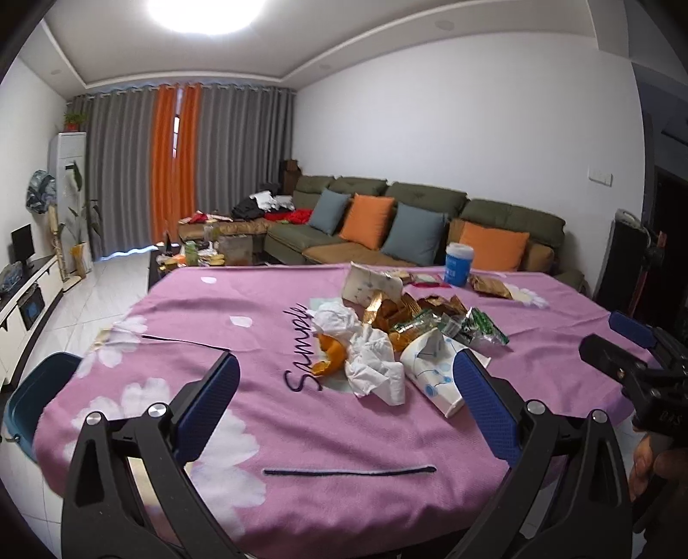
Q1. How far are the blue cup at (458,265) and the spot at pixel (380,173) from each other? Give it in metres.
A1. Somewhere around 2.088 metres.

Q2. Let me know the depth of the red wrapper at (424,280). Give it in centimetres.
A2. Looks like 49.6 centimetres.

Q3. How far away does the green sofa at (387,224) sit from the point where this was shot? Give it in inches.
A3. 73.4 inches from the camera.

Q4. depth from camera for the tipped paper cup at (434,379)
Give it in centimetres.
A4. I'd estimate 21.8 centimetres.

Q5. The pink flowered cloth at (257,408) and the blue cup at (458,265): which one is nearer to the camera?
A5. Should be the pink flowered cloth.

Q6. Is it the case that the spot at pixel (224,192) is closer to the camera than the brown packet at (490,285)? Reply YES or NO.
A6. NO

